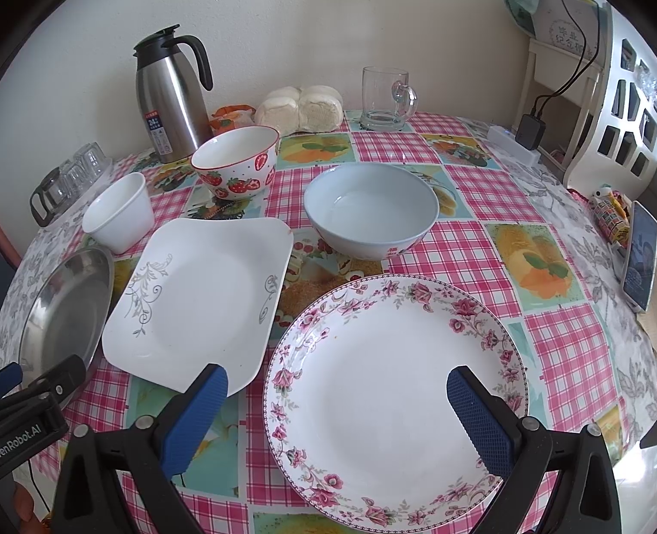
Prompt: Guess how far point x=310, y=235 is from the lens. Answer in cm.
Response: 26.5

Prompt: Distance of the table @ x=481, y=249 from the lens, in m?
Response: 0.244

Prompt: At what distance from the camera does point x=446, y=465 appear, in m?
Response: 0.124

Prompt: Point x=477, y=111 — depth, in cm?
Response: 50.8

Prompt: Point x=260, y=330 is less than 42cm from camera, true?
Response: Yes.

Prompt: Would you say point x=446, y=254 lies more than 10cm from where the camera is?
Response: Yes.

